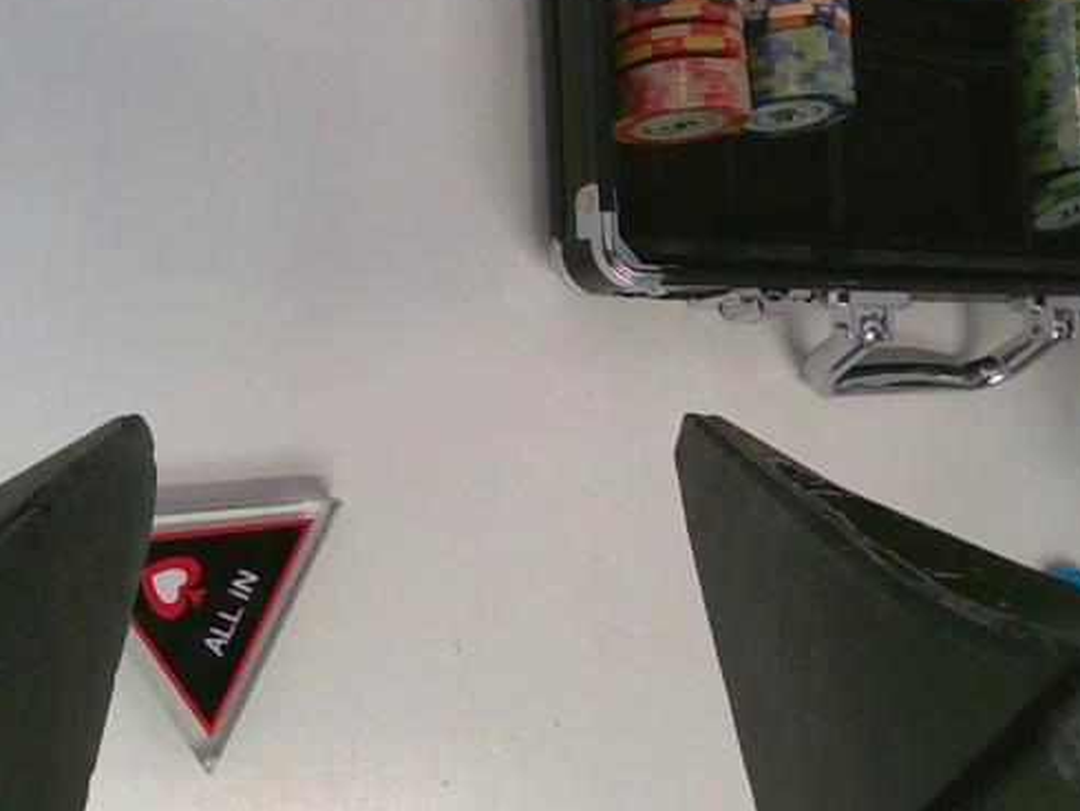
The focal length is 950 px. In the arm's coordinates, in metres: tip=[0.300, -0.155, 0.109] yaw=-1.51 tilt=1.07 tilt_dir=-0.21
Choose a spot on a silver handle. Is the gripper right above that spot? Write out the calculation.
Silver handle: pixel (853, 365)
Going straight down, the gripper lands at: (243, 438)
Offset right in the image ≈ 0.214 m
Offset up in the image ≈ 0.025 m
Image right, in the arm's axes = (cos(yaw), sin(yaw)) = (cos(-1.51), sin(-1.51)) = (0.061, -0.998)
Image up, in the arm's axes = (-sin(yaw), cos(yaw)) = (0.998, 0.061)
Move = offset right × image right + offset up × image up = 0.214 × (0.061, -0.998) + 0.025 × (0.998, 0.061) = (0.038, -0.212) m
Target = tip + move = (0.300, -0.155) + (0.038, -0.212) = (0.338, -0.367) m
Length of the move = √(0.038² + (-0.212)²) = 0.215 m
Lined up (within 0.02 m)? 0.215 ≥ 0.02, so no
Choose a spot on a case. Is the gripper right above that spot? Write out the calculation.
Case: pixel (853, 219)
Going straight down, the gripper lands at: (243, 438)
Offset right in the image ≈ 0.207 m
Offset up in the image ≈ 0.075 m
Image right, in the arm's axes = (cos(yaw), sin(yaw)) = (cos(-1.51), sin(-1.51)) = (0.061, -0.998)
Image up, in the arm's axes = (-sin(yaw), cos(yaw)) = (0.998, 0.061)
Move = offset right × image right + offset up × image up = 0.207 × (0.061, -0.998) + 0.075 × (0.998, 0.061) = (0.087, -0.202) m
Target = tip + move = (0.300, -0.155) + (0.087, -0.202) = (0.387, -0.357) m
Length of the move = √(0.087² + (-0.202)²) = 0.220 m
Lined up (within 0.02 m)? 0.220 ≥ 0.02, so no
